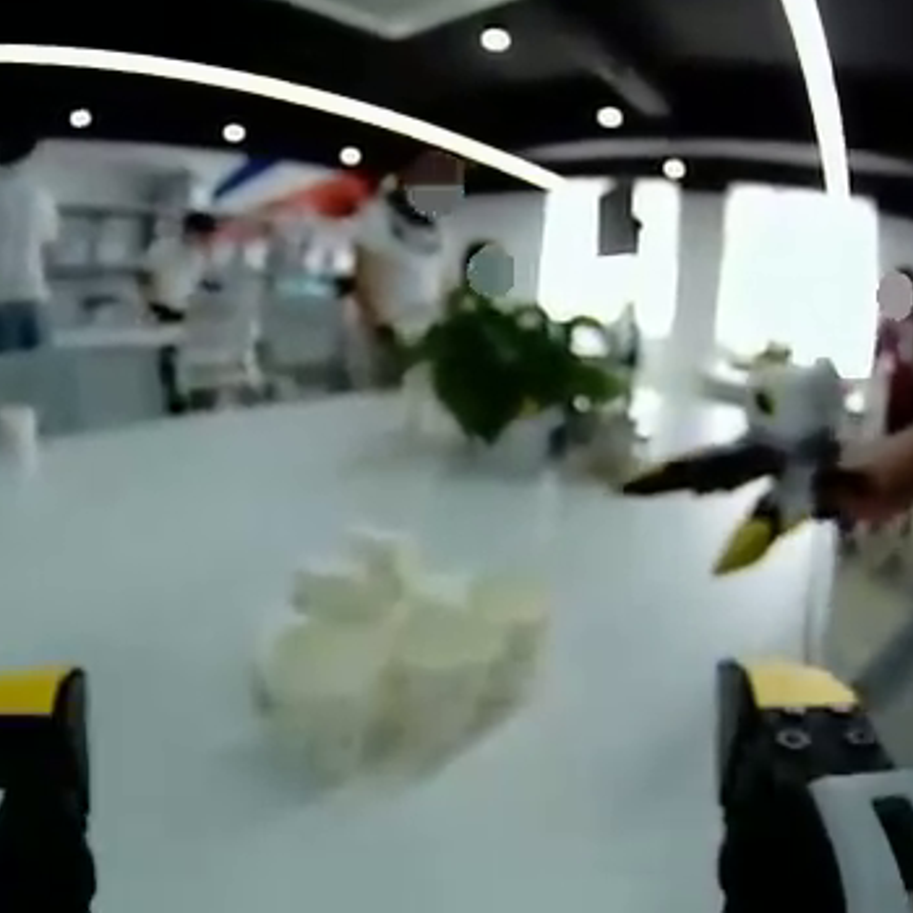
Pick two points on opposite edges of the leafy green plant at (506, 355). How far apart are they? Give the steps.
Actual size ≈ 30.0 cm
Edges: (432, 380), (600, 324)
Size in the image = √((600 − 432)² + (380 − 324)²) = 177 px
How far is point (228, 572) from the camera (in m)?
0.545
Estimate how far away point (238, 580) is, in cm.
53.0
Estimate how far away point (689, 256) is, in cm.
485.6
